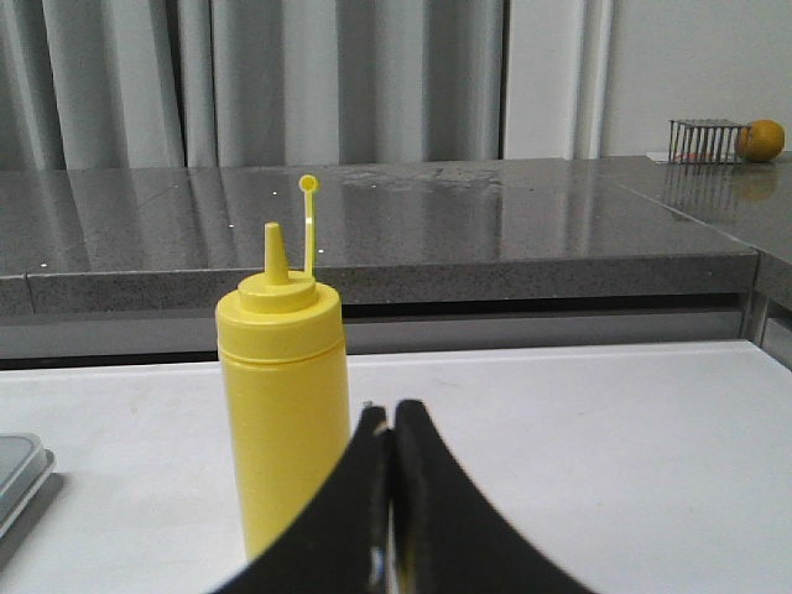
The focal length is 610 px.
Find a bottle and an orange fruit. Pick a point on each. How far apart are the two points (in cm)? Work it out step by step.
Bottle: at (281, 345), depth ~ 28.3 cm
Orange fruit: at (760, 141), depth ~ 103.0 cm
Offset across the image ~ 71.9 cm
Depth offset = 103.0 - 28.3 = 74.7 cm
Distance = sqrt(offset across the image**2 + depth offset**2) = sqrt(71.9**2 + 74.7**2) = 103.7 cm
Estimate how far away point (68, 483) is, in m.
0.429
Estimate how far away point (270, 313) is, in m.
0.290
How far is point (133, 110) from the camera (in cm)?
111.3
